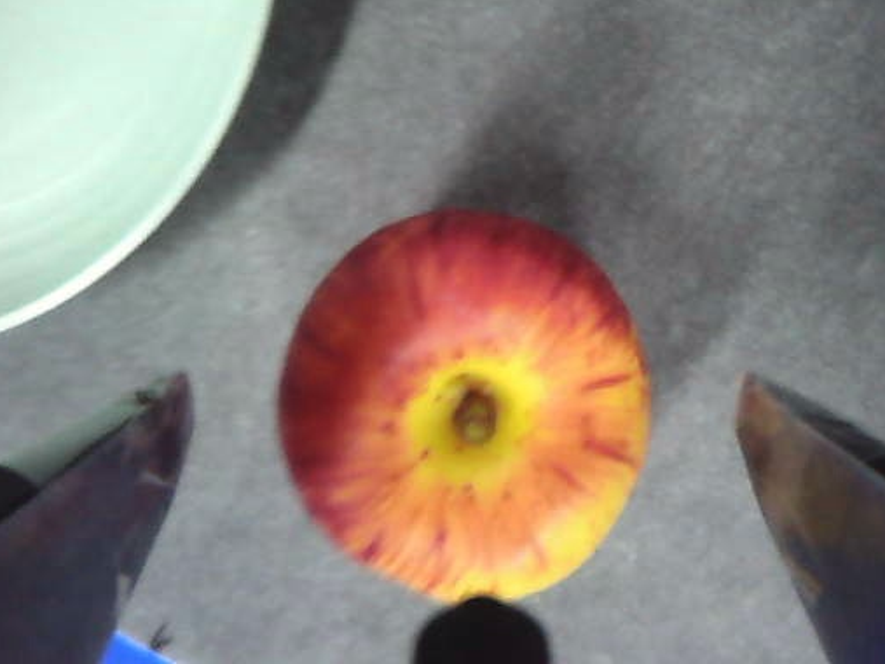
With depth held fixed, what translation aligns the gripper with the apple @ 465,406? Approximately 0.1 centimeters to the left and 0.3 centimeters down.
